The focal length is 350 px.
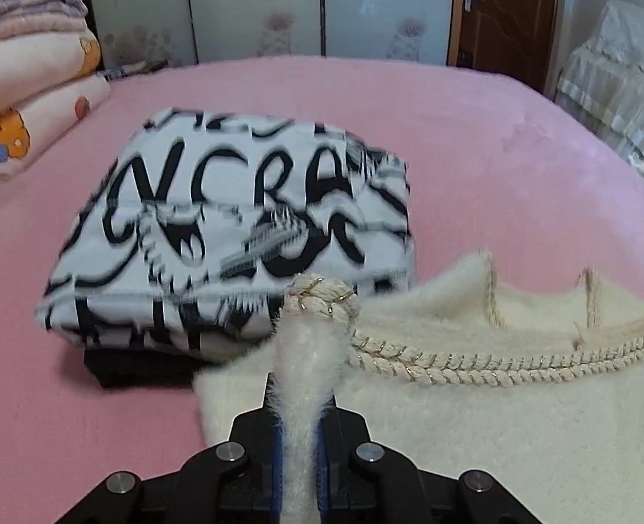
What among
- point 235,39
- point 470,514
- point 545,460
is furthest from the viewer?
point 235,39

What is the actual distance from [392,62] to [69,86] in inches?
42.08

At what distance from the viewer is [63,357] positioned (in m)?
0.259

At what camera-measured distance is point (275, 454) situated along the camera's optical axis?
0.075m

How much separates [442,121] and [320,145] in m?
0.454

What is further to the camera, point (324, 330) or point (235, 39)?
point (235, 39)

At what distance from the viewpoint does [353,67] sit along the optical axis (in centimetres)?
101.7

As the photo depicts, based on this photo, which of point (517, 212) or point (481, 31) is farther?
point (481, 31)

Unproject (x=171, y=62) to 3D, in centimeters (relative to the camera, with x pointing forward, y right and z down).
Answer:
(168.3, -83.2, -118.7)

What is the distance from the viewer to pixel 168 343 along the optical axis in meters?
0.238

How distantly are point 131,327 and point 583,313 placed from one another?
1.360 feet

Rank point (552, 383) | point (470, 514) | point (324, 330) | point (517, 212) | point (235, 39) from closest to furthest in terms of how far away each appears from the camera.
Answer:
point (470, 514)
point (324, 330)
point (552, 383)
point (517, 212)
point (235, 39)

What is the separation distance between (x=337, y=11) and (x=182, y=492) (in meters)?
2.021

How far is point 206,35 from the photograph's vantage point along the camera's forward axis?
62.56 inches

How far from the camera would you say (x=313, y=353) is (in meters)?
0.098

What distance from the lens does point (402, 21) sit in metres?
1.556

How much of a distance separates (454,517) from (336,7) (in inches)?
79.64

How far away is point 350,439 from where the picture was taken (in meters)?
0.082

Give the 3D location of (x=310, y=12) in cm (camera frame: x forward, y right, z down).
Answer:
(153.2, -2.9, -132.4)

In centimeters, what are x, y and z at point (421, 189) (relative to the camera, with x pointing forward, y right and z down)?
(46.5, 13.6, -10.0)

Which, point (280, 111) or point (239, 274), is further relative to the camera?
point (280, 111)

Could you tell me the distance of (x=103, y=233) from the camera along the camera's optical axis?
250 millimetres

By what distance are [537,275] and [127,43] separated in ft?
7.433
